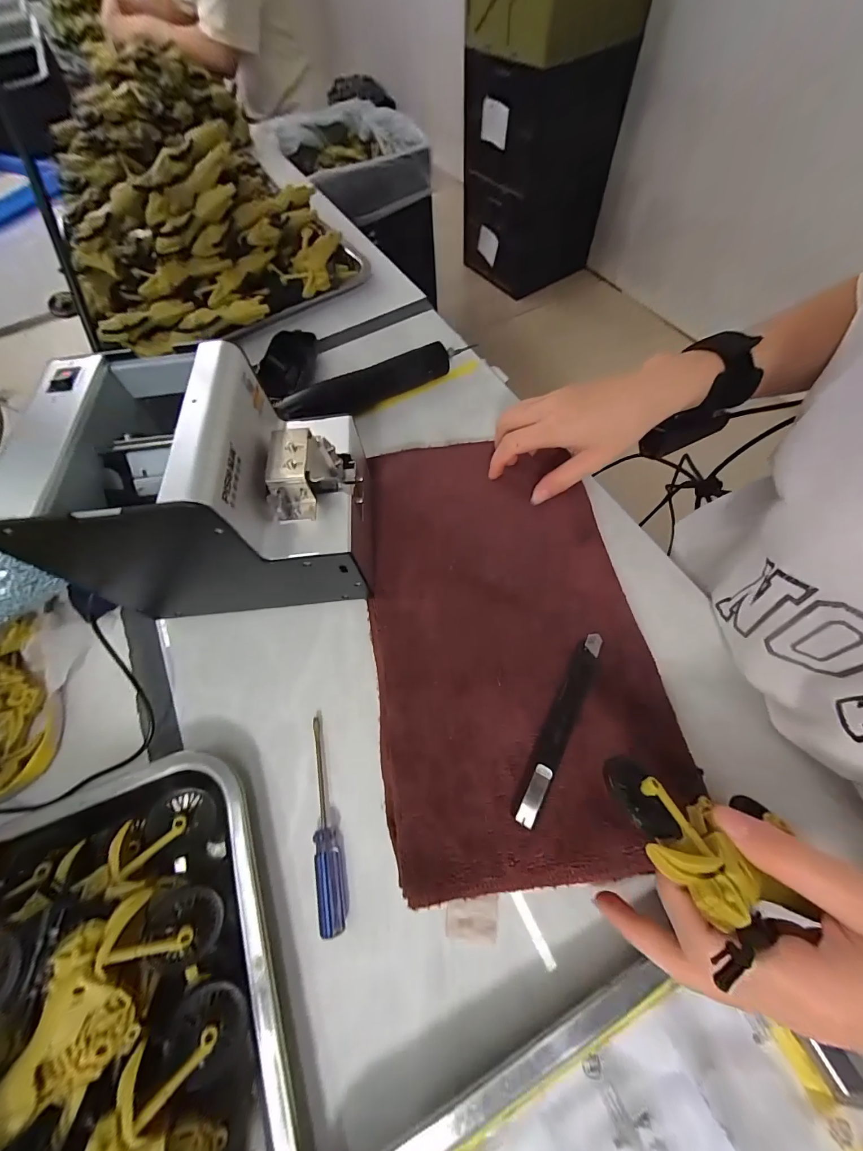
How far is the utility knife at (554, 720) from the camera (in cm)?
25.3
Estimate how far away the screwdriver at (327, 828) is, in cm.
24.7
